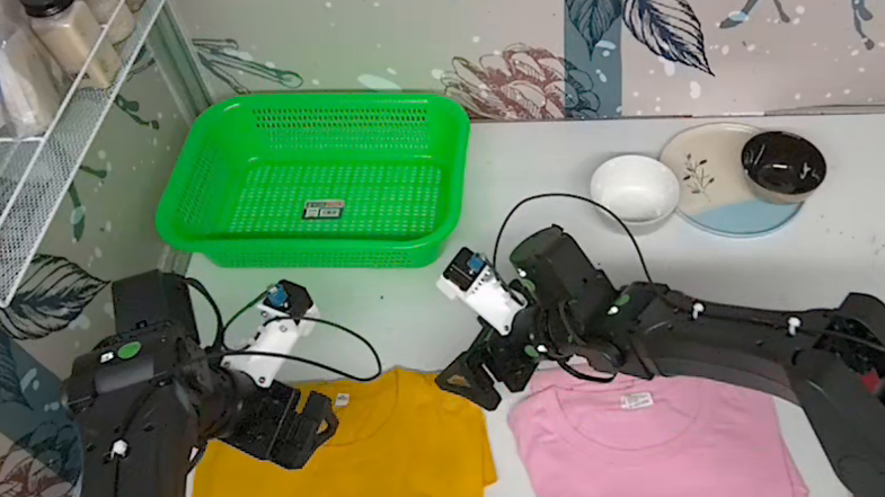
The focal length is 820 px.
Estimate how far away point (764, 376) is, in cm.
60.1
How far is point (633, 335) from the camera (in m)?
0.698
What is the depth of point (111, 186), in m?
1.030
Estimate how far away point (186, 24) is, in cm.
113.5
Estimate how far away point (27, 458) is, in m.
0.861
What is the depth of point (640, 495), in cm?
87.1
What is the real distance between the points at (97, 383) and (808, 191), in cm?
84.2
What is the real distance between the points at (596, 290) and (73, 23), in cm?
55.2
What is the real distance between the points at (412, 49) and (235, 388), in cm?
63.5
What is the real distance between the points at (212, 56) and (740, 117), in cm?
78.8
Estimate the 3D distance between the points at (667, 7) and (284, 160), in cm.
59.4
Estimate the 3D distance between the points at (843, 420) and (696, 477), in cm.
37.9
